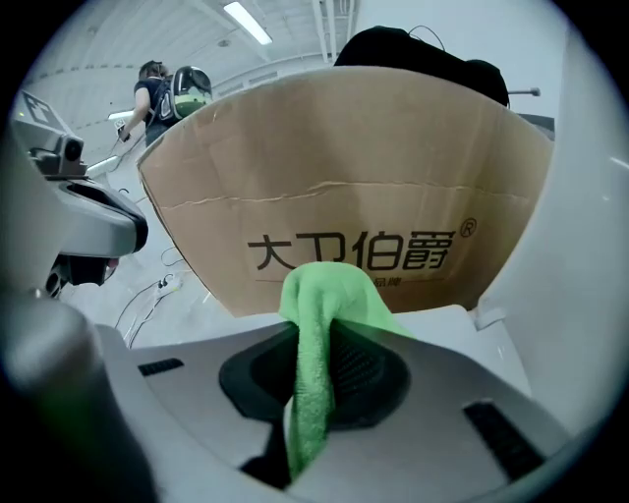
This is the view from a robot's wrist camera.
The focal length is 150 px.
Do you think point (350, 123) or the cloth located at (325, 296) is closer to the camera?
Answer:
the cloth located at (325, 296)
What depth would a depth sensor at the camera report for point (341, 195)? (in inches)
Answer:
roughly 7.1 in
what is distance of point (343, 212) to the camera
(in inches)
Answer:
roughly 7.6 in
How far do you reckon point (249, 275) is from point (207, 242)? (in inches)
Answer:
roughly 4.2 in
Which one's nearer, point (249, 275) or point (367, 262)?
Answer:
point (367, 262)
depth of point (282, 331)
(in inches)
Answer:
roughly 3.3 in
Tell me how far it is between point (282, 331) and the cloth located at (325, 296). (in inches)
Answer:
roughly 1.4 in
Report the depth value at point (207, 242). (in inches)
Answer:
roughly 9.9 in
